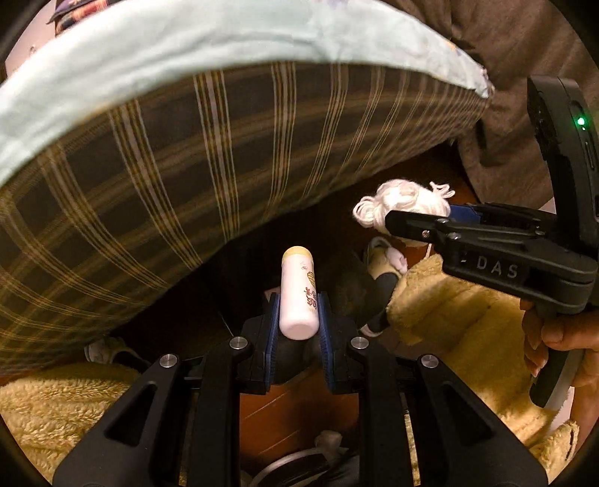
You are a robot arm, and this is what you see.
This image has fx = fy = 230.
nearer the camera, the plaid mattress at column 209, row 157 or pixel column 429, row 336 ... the plaid mattress at column 209, row 157
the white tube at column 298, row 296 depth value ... 0.112m
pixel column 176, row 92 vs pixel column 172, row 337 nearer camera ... pixel column 176, row 92
